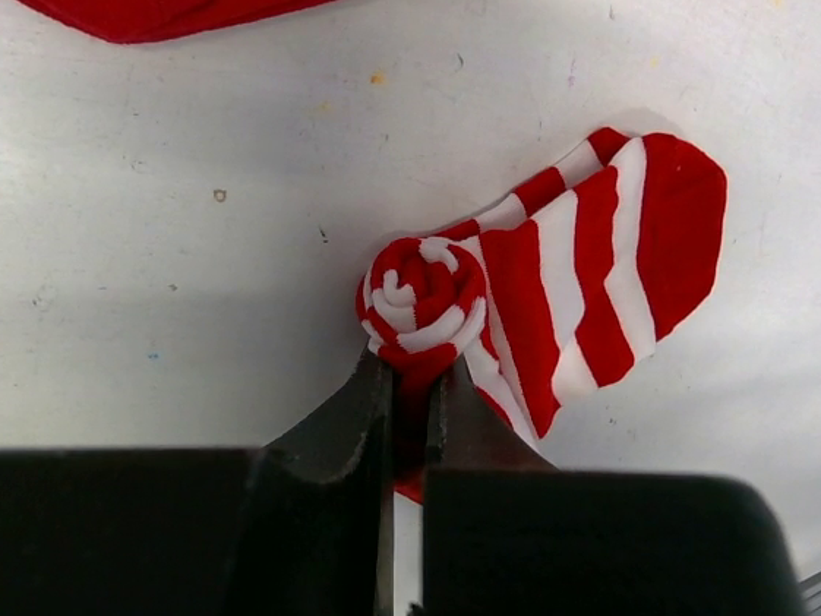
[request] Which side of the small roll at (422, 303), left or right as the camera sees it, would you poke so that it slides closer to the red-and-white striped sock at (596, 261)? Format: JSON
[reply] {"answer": "left"}
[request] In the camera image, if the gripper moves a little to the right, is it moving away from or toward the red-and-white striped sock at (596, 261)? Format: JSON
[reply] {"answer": "toward"}
